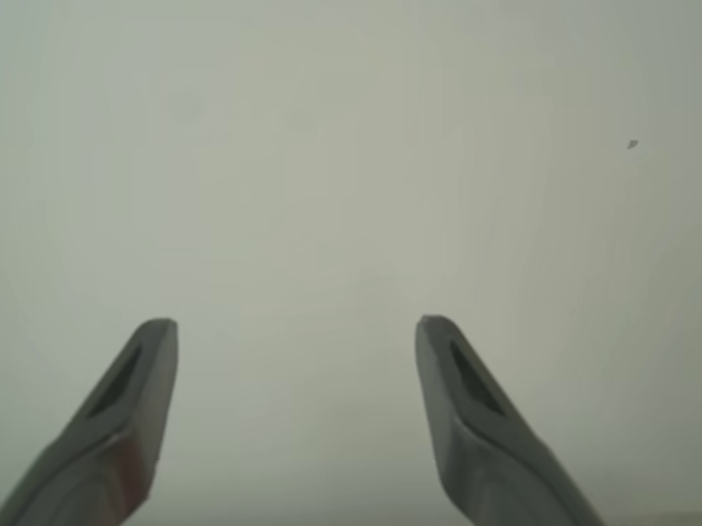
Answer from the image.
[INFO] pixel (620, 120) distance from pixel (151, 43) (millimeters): 307
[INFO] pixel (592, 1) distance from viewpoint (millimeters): 381
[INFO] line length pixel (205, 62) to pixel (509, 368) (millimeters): 321
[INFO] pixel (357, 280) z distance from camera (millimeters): 444
